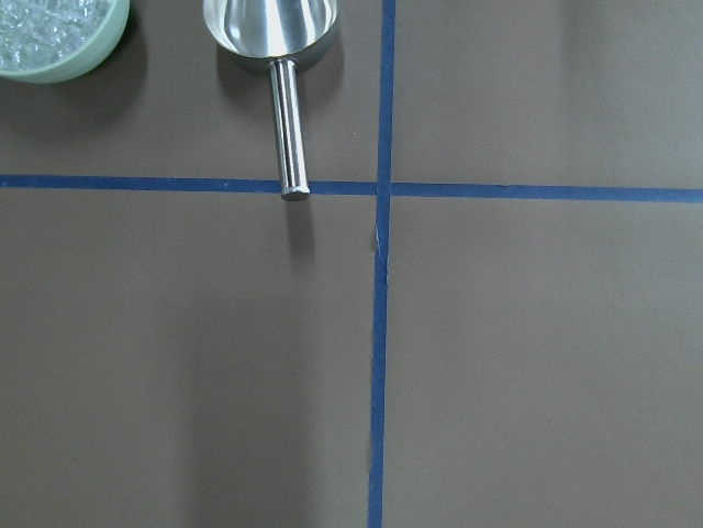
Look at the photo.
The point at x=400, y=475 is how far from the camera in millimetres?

363

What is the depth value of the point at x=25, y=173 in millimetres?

386

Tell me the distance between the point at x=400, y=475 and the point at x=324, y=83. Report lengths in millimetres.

295

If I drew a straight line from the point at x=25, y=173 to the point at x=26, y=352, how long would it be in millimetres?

135

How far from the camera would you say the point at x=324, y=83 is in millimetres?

387

